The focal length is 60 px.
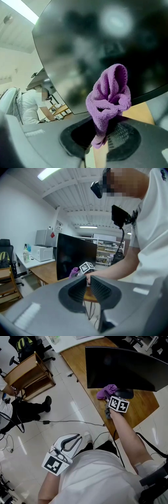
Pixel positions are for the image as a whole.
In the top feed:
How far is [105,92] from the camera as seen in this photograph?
0.293ft

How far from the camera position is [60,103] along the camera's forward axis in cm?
194.4

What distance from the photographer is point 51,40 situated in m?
0.14

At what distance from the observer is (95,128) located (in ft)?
0.28

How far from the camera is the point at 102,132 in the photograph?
82mm
